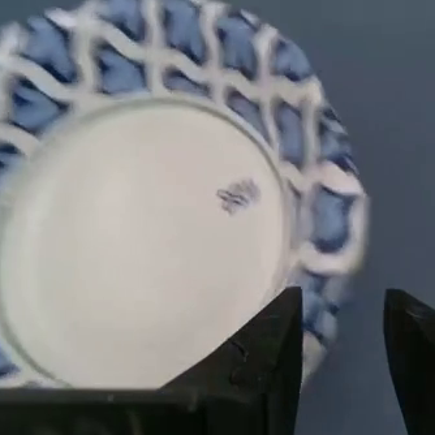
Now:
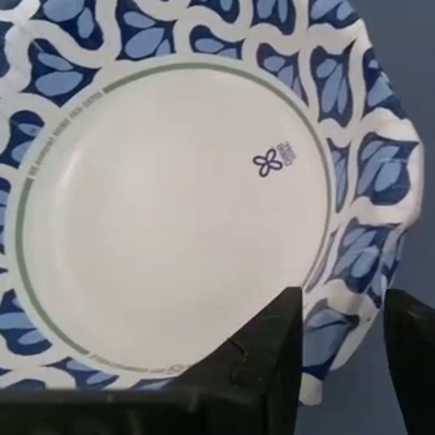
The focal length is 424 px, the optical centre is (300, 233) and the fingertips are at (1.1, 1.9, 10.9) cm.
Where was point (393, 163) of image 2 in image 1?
[336, 214]
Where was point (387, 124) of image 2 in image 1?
[333, 176]
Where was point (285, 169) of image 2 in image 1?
[249, 205]
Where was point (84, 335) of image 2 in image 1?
[51, 360]
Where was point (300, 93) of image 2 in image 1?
[264, 135]
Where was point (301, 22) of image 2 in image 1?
[263, 71]
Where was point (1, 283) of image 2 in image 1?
out of view
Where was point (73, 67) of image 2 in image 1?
[49, 99]
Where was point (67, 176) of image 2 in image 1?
[40, 206]
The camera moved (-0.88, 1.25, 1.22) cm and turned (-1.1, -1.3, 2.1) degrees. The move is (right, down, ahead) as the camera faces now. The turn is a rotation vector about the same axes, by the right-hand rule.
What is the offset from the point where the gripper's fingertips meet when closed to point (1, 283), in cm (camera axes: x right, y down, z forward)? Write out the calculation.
Match in image 1: out of view, so can't triangulate
Depth by eye ≈ 15.0 cm
Right of the camera = (x - centre x) * depth / focal length = (1 - 300) * 15.0 / 424 = -10.6 cm
Down from the camera = (y - centre y) * depth / focal length = (283 - 233) * 15.0 / 424 = 1.8 cm
Offset = (right, down, depth) - fingertips = (-10.6, 1.8, 15.0) - (1.1, 1.9, 10.9) = (-11.7, -0.1, 4.1) cm
Would closing now pinch that exact spot? no
